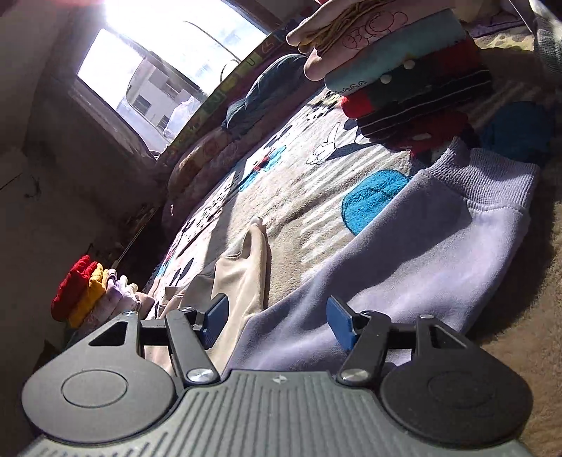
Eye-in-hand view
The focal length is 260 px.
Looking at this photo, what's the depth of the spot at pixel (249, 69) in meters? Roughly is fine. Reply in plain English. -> 1.39 m from the camera.
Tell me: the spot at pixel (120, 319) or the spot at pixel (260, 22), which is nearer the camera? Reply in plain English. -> The spot at pixel (120, 319) is nearer.
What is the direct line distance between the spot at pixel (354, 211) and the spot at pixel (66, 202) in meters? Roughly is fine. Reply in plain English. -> Roughly 2.62 m in a straight line.
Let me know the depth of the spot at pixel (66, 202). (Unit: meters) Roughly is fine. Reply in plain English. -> The depth is 1.84 m.
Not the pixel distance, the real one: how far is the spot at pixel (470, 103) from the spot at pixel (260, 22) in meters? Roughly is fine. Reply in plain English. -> It comes to 1.66 m.
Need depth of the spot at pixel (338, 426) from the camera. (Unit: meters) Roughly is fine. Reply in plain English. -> That's 0.04 m.
